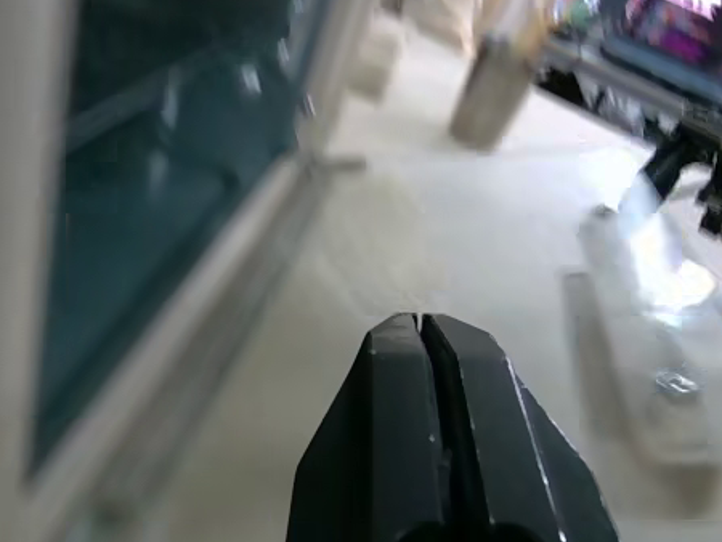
[request] please estimate depth for the surface at <395, 159>
I need it in meters. Round it. Leave out the unit.
[reply] 0.44
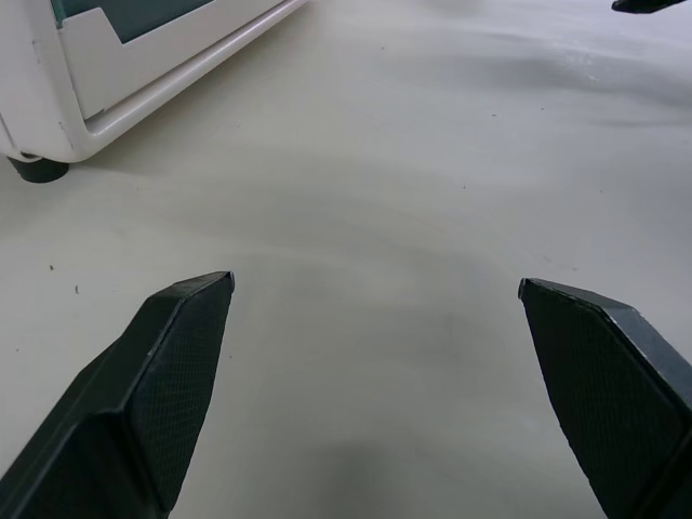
[request] please estimate depth for the surface at <547, 304>
I need it in meters. Round it. Leave out the unit.
[reply] 0.09
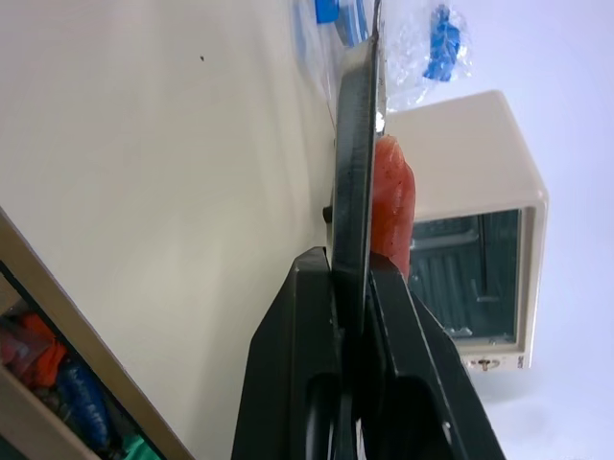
[request] please estimate depth for the surface at <308, 43>
I need it in meters. Round it. Leave out the unit.
[reply] 0.36
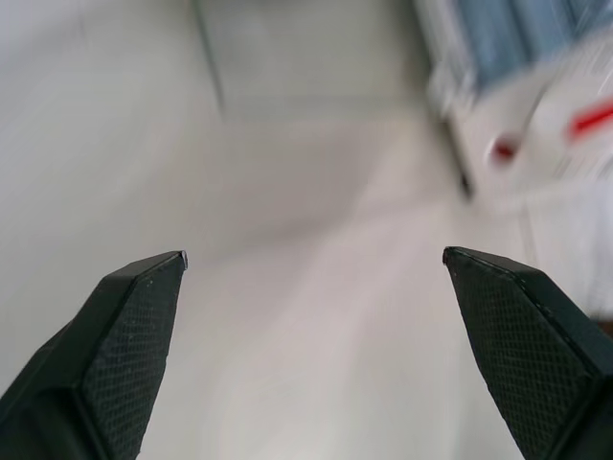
[request] please estimate depth for the surface at <593, 103>
I need it in meters. Round it. Leave out the unit.
[reply] 0.17
